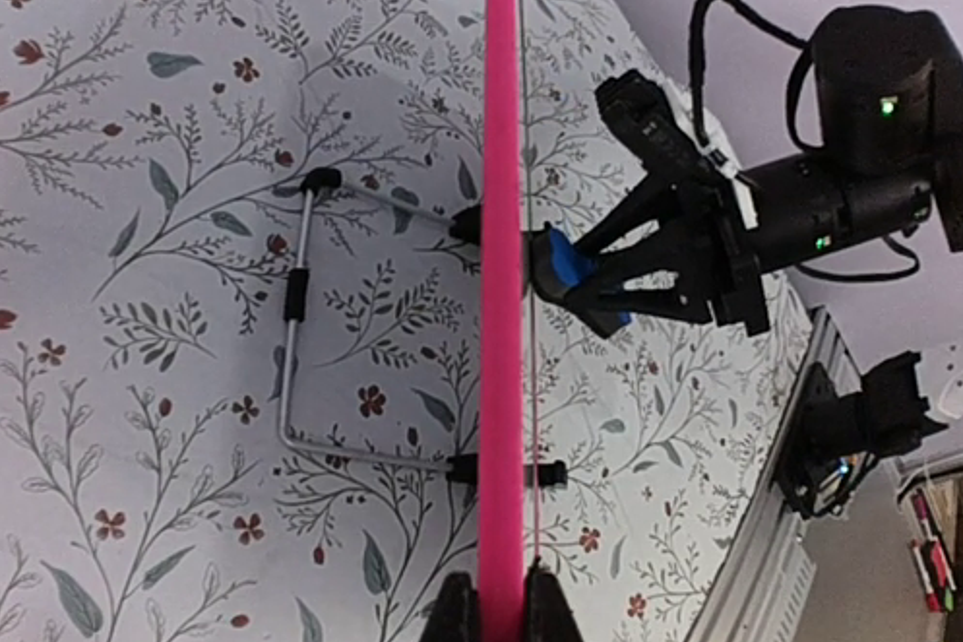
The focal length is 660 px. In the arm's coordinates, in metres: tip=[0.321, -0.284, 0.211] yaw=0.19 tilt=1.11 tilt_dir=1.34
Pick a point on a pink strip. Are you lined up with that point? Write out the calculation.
Pink strip: at (500, 474)
Spot straight below the gripper: (181, 577)
Gap right in the image ≈ -0.009 m (measured parallel to the ground, though from here the point appears right of the landing spot)
Gap up in the image ≈ 0.017 m
Image right, in the arm's axes = (cos(yaw), sin(yaw)) = (cos(0.19), sin(0.19)) = (0.982, 0.189)
Image up, in the arm's axes = (-sin(yaw), cos(yaw)) = (-0.189, 0.982)
Move = gap right · image right + gap up · image up = -0.009 · (0.982, 0.189) + 0.017 · (-0.189, 0.982) = (-0.012, 0.015) m
Goal = tip + move = (0.321, -0.284) + (-0.012, 0.015) = (0.309, -0.269) m
Length of the move = √((-0.012)² + 0.015²) = 0.019 m
Lined up (within 0.02 m)? 0.019 < 0.02, so yes
